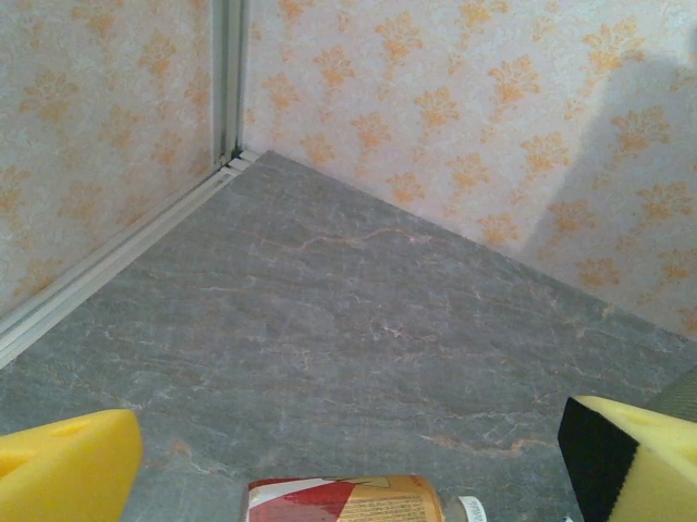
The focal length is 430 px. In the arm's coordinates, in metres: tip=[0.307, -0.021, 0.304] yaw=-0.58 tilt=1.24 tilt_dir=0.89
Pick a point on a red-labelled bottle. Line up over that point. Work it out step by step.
Red-labelled bottle: pixel (343, 500)
Spot straight below the gripper: below the picture
Offset right in the picture ≈ 0.053 m
Offset up in the picture ≈ 0.047 m
Picture right, in the arm's axes = (cos(yaw), sin(yaw)) = (cos(-0.58), sin(-0.58)) = (0.836, -0.548)
Picture up, in the arm's axes = (-sin(yaw), cos(yaw)) = (0.548, 0.836)
Move = offset right · picture right + offset up · picture up = 0.053 · (0.836, -0.548) + 0.047 · (0.548, 0.836) = (0.070, 0.010) m
Target = tip + move = (0.307, -0.021) + (0.070, 0.010) = (0.377, -0.011) m
Length of the move = √(0.070² + 0.010²) = 0.071 m
Lined up already (within 0.02 m)? 0.071 ≥ 0.02, so no
